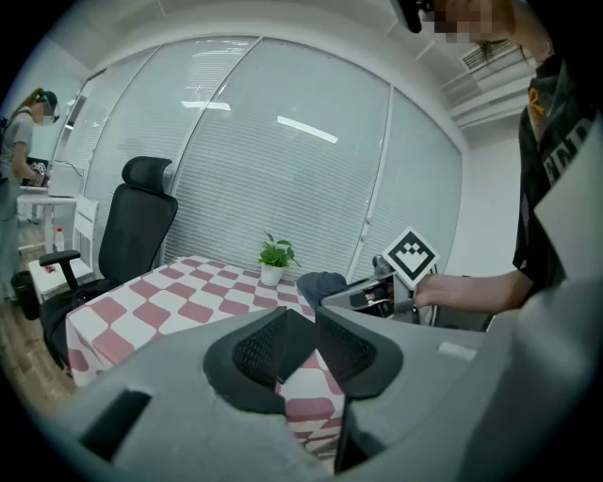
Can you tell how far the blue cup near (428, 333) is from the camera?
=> I don't see any blue cup in this image.
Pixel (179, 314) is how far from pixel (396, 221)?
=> 111 centimeters
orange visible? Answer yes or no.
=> No
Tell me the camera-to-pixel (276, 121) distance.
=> 64 centimeters
